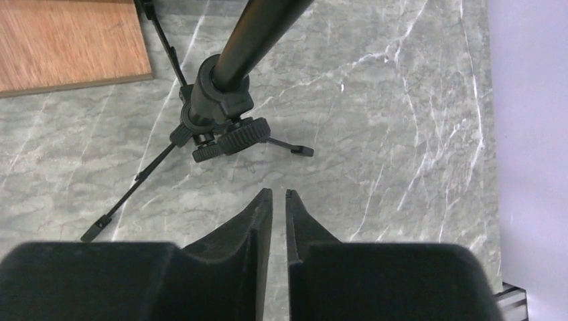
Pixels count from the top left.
Depth-wise, along the approach, the wooden block lies in front of the fingers by 11.4 cm.
Measured left/right from the fingertips, the wooden block sits 15.1 cm left.
Straight-line range from the fingertips to the small tripod stand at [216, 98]: 6.3 cm.
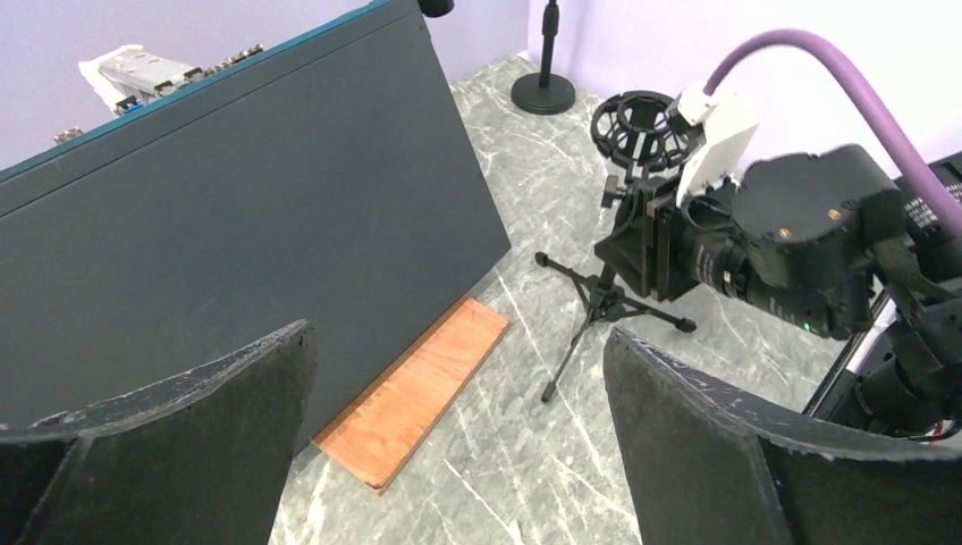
Depth-wise, along the approach, the wooden block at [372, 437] lies in front of the fingers by 9.1 cm.
Measured left/right from the fingertips, the wooden block sits 9.6 cm left.
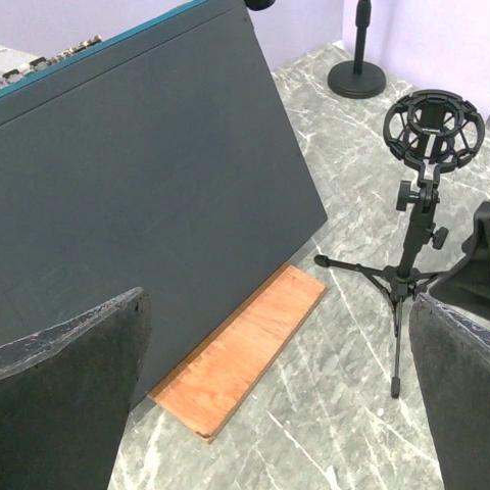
Depth-wise, along the approach, the wooden block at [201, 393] lies in front of the fingers by 9.0 cm.
Measured left/right from the fingertips, the wooden block sits 9.5 cm left.
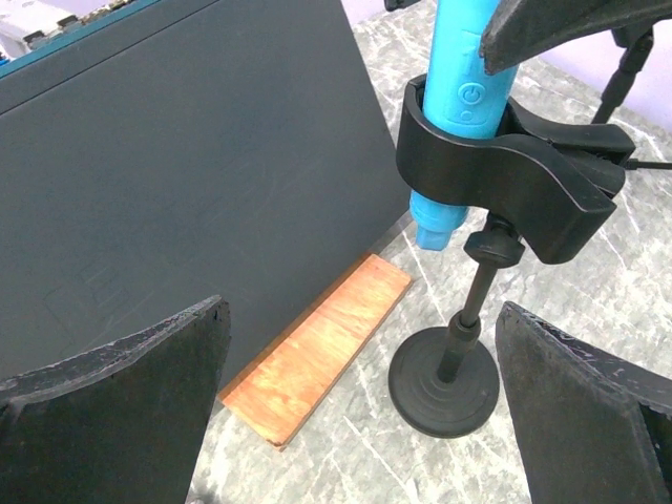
Depth-wise, along the approach, the dark board at [167, 173] lies in front of the fingers by 17.8 cm.
Measured left/right from the fingertips, the dark board at [167, 173] sits 15.5 cm left.
